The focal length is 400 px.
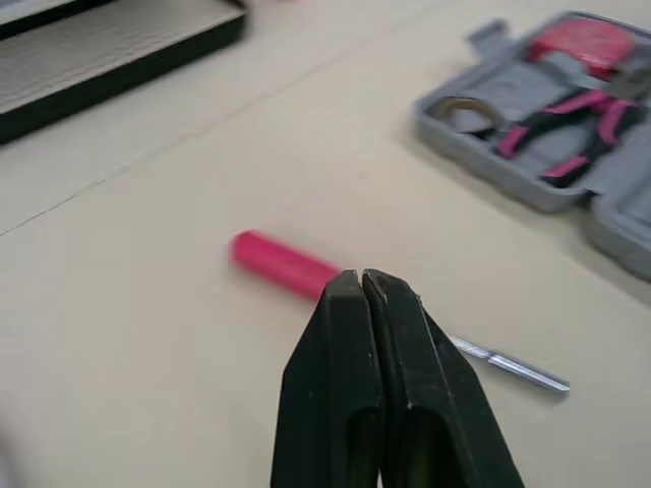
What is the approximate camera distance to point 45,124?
12.36 inches

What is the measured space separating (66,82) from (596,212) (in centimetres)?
37.5

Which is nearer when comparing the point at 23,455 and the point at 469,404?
the point at 469,404

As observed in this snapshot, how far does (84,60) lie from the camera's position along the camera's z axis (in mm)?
342

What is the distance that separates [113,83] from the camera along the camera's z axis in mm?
326

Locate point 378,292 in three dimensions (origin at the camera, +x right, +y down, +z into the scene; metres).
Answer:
(0.010, 0.009, 0.079)

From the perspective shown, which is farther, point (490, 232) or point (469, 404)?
point (490, 232)

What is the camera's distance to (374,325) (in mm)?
73

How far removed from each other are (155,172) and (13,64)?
199mm

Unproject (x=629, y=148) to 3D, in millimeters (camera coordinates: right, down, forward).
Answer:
(175, -56, 230)

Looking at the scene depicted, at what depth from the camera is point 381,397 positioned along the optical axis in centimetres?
5.9

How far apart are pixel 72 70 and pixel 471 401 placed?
400mm

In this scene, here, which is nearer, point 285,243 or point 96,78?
point 285,243

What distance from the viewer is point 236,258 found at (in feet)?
0.688

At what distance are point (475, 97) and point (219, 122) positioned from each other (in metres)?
0.188

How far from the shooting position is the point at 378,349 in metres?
0.068

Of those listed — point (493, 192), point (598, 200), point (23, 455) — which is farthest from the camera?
point (493, 192)

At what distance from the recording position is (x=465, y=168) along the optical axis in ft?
0.827

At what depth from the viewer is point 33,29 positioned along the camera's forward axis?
381 millimetres

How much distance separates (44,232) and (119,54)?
0.613 ft

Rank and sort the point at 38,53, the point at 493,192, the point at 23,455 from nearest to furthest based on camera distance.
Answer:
1. the point at 23,455
2. the point at 493,192
3. the point at 38,53

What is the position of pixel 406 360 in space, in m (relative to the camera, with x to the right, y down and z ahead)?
(0.012, 0.018, 0.063)

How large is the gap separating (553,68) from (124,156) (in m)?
0.323
